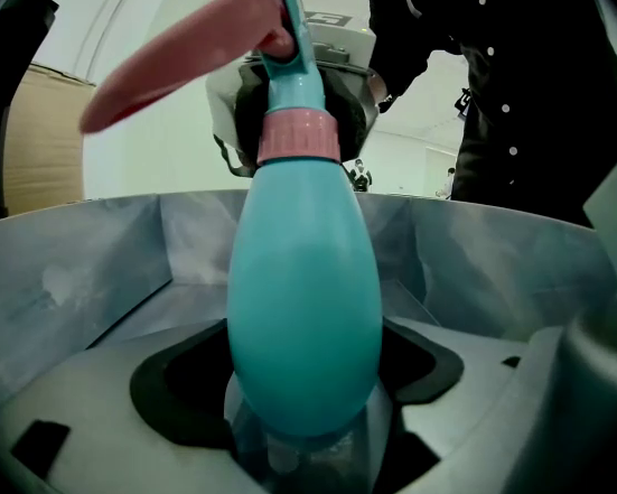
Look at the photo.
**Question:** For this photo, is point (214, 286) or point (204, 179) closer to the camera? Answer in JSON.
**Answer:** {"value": "point (214, 286)"}

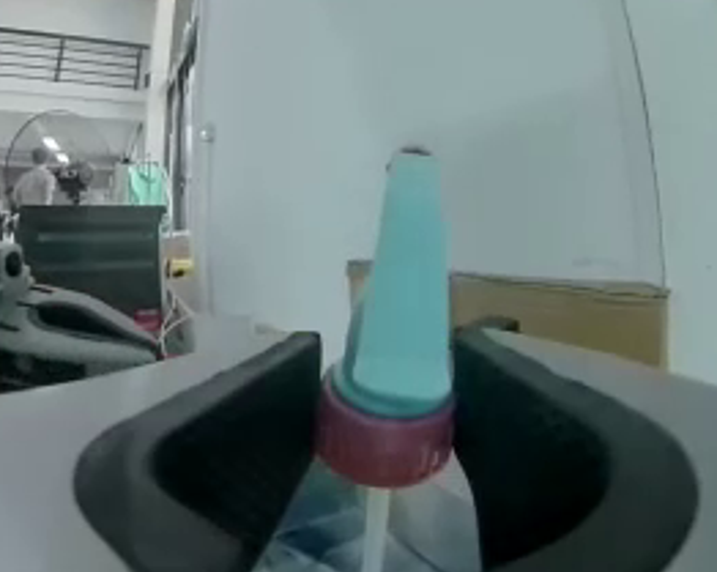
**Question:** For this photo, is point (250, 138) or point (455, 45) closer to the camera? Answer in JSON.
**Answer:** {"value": "point (455, 45)"}

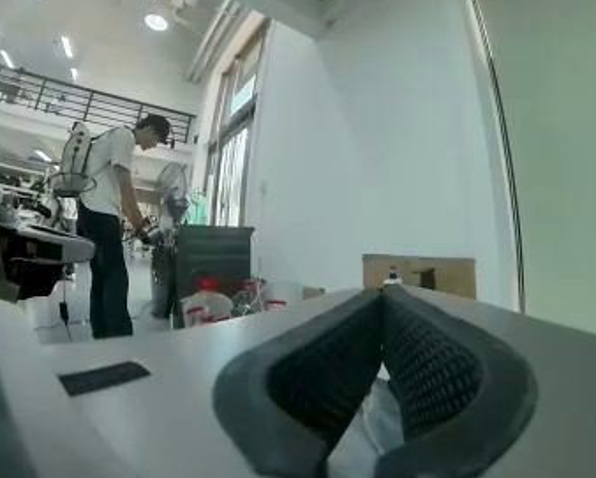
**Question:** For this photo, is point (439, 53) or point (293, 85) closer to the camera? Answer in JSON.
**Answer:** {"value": "point (439, 53)"}

